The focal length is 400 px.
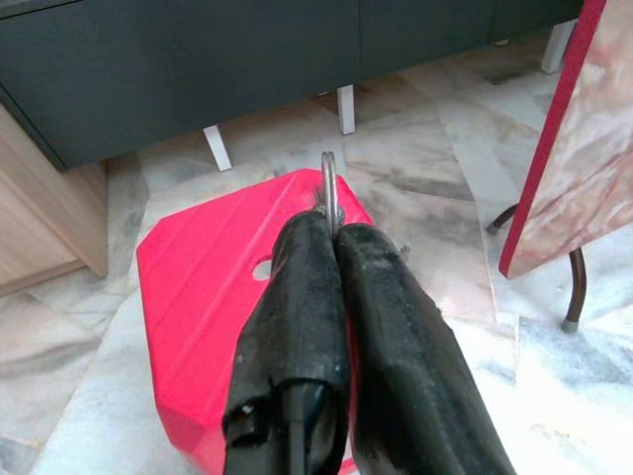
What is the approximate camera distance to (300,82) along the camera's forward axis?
3.260 ft

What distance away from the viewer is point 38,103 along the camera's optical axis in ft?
2.743

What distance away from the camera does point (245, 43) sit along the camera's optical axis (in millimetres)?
882

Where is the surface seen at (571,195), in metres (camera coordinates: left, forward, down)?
(-0.330, 0.510, -0.043)

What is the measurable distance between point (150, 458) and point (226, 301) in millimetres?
532

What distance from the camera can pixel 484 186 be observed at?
106.3cm

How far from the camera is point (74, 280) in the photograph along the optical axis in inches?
40.29

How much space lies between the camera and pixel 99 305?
3.167 feet

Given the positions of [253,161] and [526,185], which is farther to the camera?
[253,161]

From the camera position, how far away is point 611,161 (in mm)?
496

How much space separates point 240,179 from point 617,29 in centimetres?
98.8

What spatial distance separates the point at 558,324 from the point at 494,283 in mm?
144

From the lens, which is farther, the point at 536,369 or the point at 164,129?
the point at 164,129

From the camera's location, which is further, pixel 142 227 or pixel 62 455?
pixel 142 227

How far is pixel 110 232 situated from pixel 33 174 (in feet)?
0.998

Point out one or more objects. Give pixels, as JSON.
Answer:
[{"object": "metal key ring", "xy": [328, 187]}]

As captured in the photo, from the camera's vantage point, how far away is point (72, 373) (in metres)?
0.862

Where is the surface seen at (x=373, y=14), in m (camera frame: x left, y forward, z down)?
(-0.136, 0.926, -0.499)
